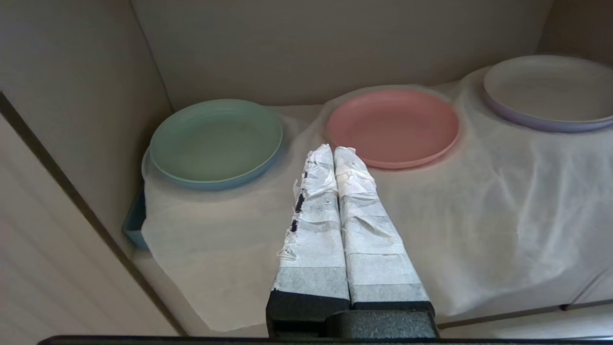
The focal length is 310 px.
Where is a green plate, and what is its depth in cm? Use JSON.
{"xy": [215, 139], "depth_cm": 49.9}
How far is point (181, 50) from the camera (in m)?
0.592
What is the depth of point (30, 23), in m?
0.298
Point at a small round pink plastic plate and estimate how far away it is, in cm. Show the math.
Pixel: (392, 127)
Edges: (326, 132), (459, 126)
Size in the image = sqrt((459 - 326)^2 + (132 - 126)^2) = 133 px
Actual size ≈ 20.0 cm
Distance = focal length * actual size / size in the image = 310 * 20.0 / 133 = 46.6 cm
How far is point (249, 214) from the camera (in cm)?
40.1
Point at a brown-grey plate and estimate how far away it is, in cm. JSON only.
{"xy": [550, 91], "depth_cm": 51.5}
